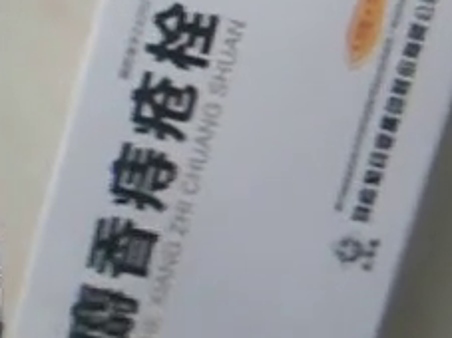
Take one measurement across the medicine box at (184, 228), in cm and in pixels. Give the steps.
Actual span ≈ 5.7 cm
Edges: (50, 189), (390, 288)
Span in the image = √((390 − 50)² + (288 − 189)²) = 354 px
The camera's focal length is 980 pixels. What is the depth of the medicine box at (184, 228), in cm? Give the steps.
Distance = focal length × actual span ÷ span in the image = 980 × 5.7 ÷ 354 = 15.8 cm
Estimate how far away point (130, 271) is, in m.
0.154
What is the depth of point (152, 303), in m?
0.155
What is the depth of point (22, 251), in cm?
18.2
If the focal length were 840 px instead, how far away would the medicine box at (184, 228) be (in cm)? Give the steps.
Distance = focal length × actual span ÷ span in the image = 840 × 5.7 ÷ 354 = 13.5 cm
